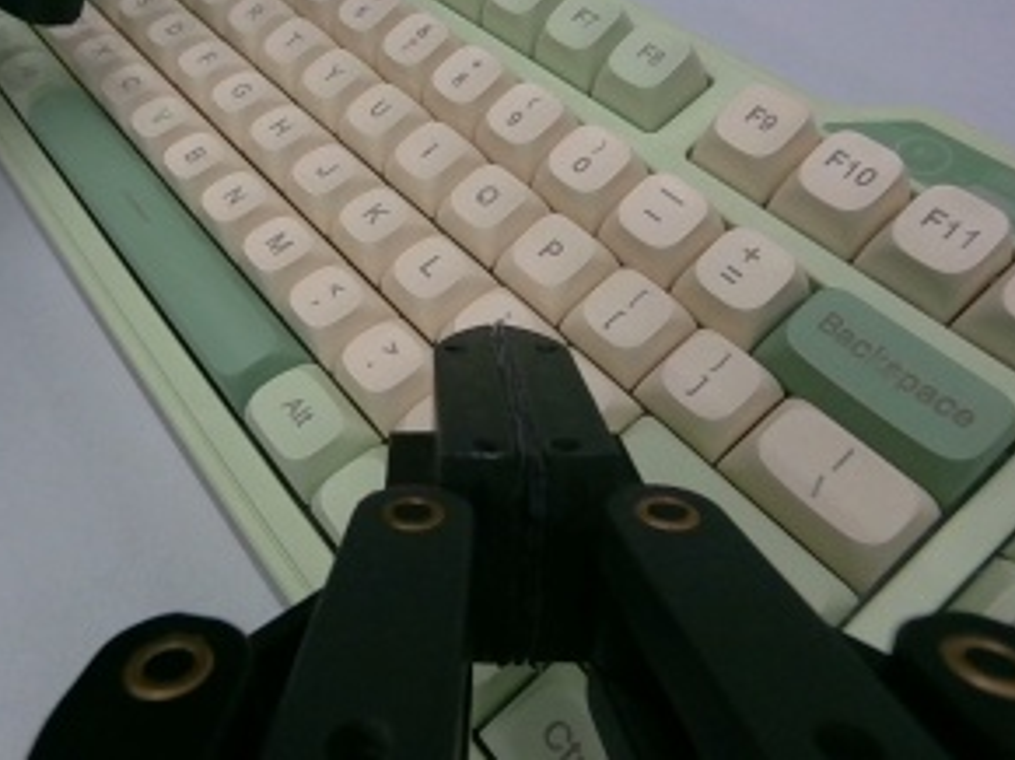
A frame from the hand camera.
> If this image were projected onto a see-through screen, is the long green spacebar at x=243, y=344 on the left or right for viewers behind the screen?
right
> To slip past the long green spacebar without contact, should the gripper travel along the left or right part of the frame?
right
